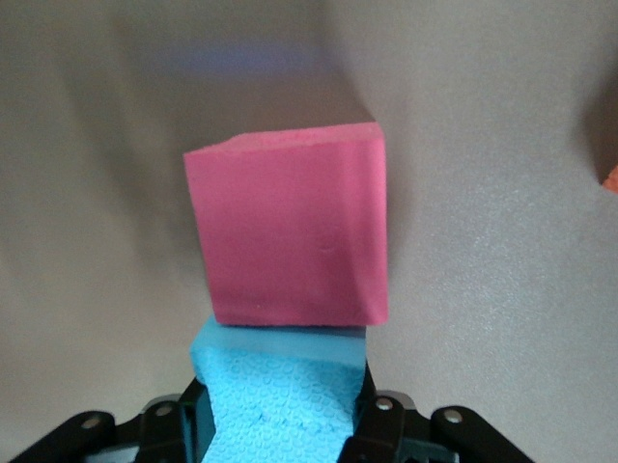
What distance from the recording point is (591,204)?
0.15 meters

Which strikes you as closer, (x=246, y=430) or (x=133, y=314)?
(x=246, y=430)

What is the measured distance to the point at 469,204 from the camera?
16.1cm

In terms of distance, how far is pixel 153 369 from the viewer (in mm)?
227

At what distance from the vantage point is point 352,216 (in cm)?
11.0

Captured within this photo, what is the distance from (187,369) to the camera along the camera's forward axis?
22.1 centimetres

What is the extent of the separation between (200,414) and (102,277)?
4.94 inches

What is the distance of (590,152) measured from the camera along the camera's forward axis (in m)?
0.15

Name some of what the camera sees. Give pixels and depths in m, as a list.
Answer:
- red block (289, 231): 0.114 m
- blue block (281, 387): 0.121 m

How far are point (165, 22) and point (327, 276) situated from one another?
13.1 cm

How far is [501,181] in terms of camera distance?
0.509 feet

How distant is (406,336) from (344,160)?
0.383ft

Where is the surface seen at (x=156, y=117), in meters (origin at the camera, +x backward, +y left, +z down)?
(-0.173, 0.072, -0.054)

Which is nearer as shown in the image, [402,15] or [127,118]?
[402,15]

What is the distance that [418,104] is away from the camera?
5.95 inches

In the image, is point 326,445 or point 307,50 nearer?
point 326,445

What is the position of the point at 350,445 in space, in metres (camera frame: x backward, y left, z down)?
(-0.089, -0.009, 0.051)

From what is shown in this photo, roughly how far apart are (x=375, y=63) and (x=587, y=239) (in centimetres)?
11.6
